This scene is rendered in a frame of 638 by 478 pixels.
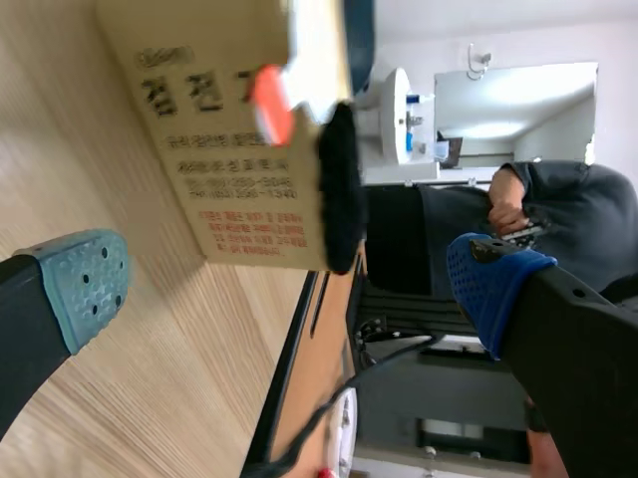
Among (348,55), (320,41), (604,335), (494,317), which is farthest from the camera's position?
(348,55)

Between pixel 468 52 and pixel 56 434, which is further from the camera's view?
pixel 468 52

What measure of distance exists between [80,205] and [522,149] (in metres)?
2.892

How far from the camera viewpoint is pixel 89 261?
0.312ft

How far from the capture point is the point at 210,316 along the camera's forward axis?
1.010 feet

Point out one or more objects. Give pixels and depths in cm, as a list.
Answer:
- box (224, 160): 22.8 cm

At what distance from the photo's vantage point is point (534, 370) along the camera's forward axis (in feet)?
0.274

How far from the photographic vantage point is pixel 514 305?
0.091 meters

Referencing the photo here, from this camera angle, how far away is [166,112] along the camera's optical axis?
0.217 meters

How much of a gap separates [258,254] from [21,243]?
0.450 feet

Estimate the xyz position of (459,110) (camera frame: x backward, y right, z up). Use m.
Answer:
(-2.656, 0.917, 0.868)

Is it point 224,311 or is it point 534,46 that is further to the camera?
point 534,46

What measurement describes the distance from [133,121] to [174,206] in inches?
2.40

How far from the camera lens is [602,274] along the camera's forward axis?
95.9cm

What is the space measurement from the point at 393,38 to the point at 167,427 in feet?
8.910

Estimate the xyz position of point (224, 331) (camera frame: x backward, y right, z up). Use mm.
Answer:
(-329, -85, -80)

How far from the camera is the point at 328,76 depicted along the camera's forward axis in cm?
22.9

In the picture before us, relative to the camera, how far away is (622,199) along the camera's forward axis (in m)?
0.971
